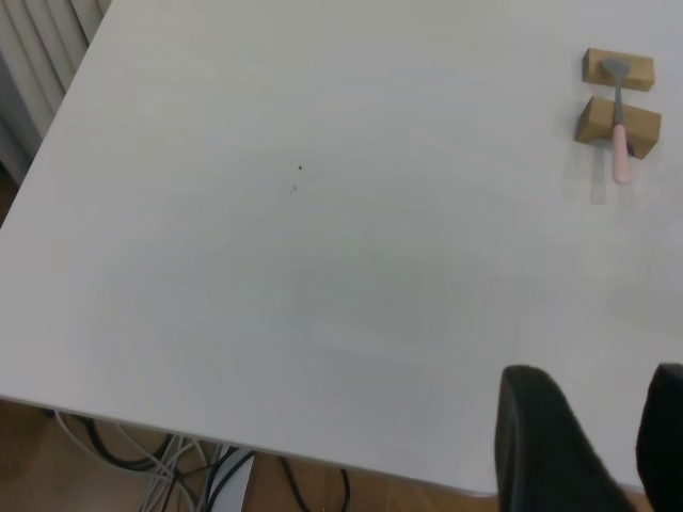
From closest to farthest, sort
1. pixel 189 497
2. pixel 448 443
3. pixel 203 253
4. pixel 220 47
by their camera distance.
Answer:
pixel 448 443, pixel 203 253, pixel 220 47, pixel 189 497

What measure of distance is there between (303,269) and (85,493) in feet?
3.425

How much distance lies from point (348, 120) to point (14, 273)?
0.996 feet

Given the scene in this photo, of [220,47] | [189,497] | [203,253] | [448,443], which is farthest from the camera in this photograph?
[189,497]

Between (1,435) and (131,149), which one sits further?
(1,435)

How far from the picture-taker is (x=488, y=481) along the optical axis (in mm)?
451

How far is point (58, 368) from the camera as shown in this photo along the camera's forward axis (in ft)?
1.576

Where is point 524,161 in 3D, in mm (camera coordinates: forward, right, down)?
(575, 154, -90)

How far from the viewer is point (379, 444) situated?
0.462 meters

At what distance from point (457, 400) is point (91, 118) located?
1.297 feet

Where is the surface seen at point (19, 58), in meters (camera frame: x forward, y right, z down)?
(0.760, -0.379, -0.238)

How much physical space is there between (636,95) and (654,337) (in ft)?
0.792

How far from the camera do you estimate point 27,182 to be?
55.1 cm

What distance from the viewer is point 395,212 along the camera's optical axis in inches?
21.56

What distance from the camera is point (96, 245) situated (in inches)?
20.69

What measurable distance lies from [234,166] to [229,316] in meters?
0.139

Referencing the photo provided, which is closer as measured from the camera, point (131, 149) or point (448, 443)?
point (448, 443)

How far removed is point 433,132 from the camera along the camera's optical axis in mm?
586

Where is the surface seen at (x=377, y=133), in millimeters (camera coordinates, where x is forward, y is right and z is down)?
(584, 26, -116)

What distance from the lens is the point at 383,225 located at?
54.2cm

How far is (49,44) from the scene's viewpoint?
0.795 m

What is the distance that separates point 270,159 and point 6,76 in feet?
1.327

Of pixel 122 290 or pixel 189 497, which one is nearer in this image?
pixel 122 290
